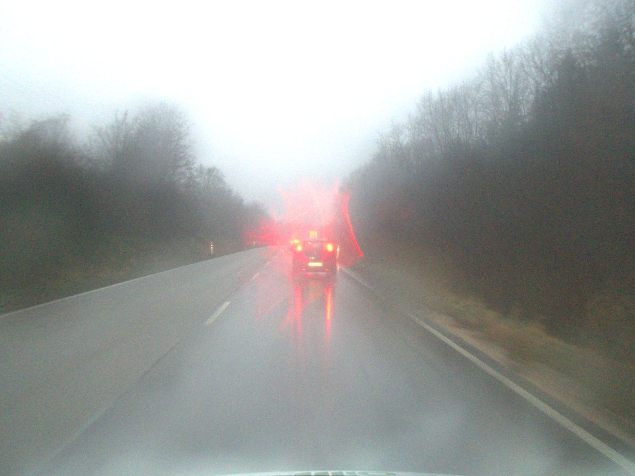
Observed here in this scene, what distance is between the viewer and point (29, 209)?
24.4m

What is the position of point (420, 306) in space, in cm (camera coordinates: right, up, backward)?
(233, -149, -1457)

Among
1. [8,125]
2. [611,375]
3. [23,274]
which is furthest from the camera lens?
[8,125]

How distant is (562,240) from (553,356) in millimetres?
8091

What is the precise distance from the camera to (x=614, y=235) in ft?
50.3

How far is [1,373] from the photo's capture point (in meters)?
7.10

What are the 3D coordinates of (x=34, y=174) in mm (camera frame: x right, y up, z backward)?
(-10657, 2290, -24022)

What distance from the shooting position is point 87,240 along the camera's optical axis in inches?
1205

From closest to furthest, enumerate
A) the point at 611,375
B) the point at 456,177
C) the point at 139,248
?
the point at 611,375 < the point at 456,177 < the point at 139,248

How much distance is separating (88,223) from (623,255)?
83.1 ft

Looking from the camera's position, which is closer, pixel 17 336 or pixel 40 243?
pixel 17 336

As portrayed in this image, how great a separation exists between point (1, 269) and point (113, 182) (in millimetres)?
18785

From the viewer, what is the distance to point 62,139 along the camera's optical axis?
110 ft

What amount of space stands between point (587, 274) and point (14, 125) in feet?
66.8

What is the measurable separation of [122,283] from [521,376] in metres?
15.0

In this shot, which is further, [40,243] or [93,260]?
[93,260]

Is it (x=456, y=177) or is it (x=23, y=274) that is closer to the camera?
(x=23, y=274)

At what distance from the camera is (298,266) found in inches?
924

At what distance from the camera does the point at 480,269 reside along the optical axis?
22.7 m

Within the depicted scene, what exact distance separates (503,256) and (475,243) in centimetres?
442

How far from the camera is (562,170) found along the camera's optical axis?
18.0 metres

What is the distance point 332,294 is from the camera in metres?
23.6

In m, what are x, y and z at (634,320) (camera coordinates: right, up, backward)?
(7.57, -1.87, -15.38)
